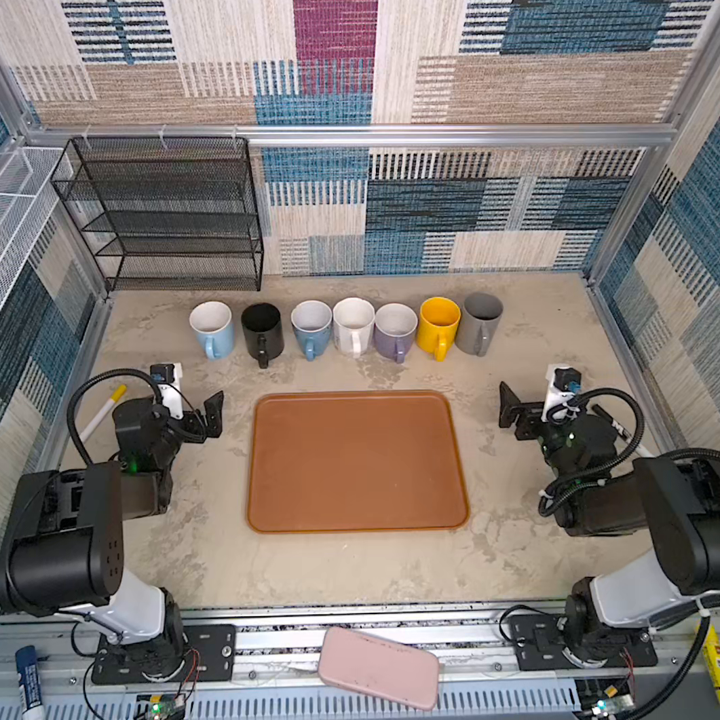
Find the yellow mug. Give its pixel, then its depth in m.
(439, 317), 1.077 m
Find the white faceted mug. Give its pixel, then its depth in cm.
(354, 318), 105.9 cm
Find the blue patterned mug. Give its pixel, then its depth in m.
(311, 320), 1.063 m
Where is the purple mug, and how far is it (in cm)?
(395, 326), 110.2 cm
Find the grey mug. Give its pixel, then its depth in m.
(482, 312), 1.016 m
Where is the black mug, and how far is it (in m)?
(262, 326), 1.026 m
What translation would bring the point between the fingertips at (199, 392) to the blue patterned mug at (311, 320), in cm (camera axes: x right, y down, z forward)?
20.3, -13.4, 11.5
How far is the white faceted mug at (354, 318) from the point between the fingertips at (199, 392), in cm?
34.1
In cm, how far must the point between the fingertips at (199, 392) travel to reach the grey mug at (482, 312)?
56.5
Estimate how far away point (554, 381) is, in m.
0.80
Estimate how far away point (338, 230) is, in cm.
117.5
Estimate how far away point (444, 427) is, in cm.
97.6
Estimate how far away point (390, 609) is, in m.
0.81
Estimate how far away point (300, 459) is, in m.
0.94
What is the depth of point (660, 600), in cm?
53.7
